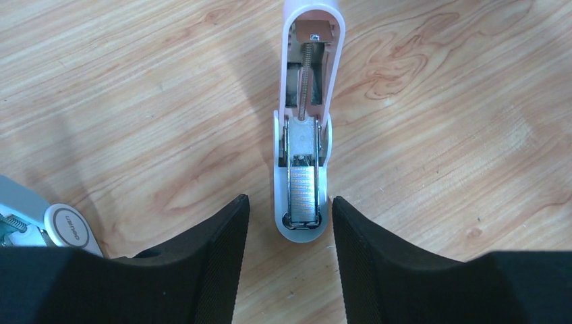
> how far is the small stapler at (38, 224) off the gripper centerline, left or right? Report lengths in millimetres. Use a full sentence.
The left-right offset of the small stapler at (38, 224) with respect to the end effector is 104 millimetres left.
